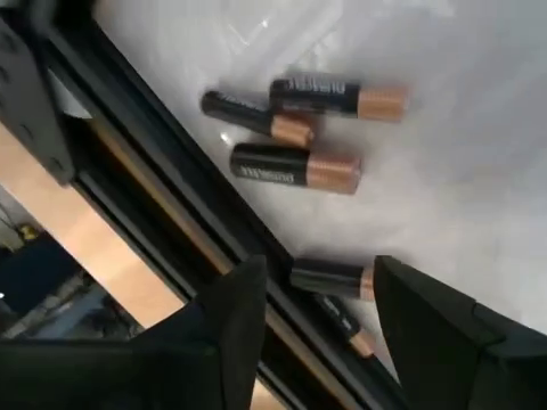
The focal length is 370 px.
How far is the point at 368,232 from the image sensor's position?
5.84 inches

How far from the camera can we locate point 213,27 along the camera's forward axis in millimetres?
129

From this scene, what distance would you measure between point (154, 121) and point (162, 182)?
2.6cm

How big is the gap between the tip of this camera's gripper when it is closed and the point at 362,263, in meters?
0.057

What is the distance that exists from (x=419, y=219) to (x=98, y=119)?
0.135 metres

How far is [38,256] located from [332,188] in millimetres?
1835

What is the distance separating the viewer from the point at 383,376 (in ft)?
0.614

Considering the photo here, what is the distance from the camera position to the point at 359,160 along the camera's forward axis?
0.423ft

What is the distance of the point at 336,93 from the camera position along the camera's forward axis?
0.116 meters

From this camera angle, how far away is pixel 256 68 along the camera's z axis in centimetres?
13.1

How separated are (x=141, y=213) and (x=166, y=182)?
0.038 metres

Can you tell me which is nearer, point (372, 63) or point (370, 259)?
point (372, 63)

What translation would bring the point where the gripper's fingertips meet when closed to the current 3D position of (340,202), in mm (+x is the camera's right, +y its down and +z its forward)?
(15, -21, 37)

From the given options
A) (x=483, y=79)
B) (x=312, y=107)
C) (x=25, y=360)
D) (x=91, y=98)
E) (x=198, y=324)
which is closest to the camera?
(x=25, y=360)

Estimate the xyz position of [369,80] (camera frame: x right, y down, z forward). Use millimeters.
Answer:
(30, -39, 115)

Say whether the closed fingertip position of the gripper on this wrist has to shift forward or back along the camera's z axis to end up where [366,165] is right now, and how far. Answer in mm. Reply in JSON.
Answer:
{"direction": "forward", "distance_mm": 23}

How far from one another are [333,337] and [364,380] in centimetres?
2.9

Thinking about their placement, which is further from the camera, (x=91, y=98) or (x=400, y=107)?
(x=91, y=98)

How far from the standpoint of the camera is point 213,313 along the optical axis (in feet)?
0.227

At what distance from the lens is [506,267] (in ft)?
0.424

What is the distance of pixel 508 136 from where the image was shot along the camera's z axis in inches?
4.17

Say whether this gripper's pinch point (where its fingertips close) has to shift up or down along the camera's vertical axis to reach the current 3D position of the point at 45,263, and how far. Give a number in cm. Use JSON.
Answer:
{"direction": "down", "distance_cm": 23.5}

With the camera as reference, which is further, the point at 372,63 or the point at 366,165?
the point at 366,165

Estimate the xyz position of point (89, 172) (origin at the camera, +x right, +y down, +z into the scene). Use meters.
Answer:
(-0.090, -0.016, 0.180)

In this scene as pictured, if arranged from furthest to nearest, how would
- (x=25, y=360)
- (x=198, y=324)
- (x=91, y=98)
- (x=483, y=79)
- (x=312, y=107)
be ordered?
1. (x=91, y=98)
2. (x=312, y=107)
3. (x=483, y=79)
4. (x=198, y=324)
5. (x=25, y=360)

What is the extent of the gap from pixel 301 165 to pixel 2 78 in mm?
137

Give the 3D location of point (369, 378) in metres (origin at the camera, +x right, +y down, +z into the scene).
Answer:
(0.048, 0.087, 0.183)
